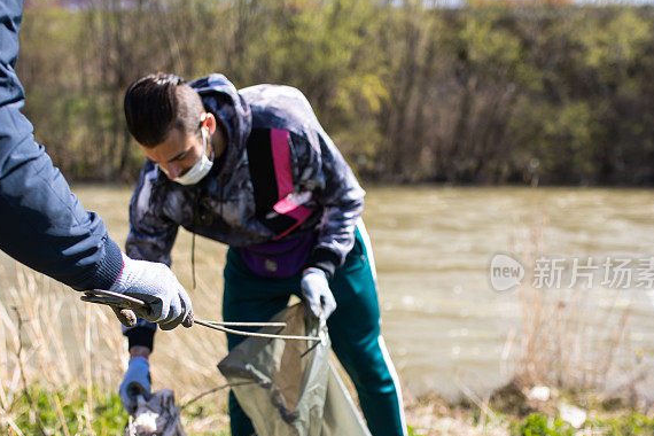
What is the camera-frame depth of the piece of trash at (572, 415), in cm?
400.8
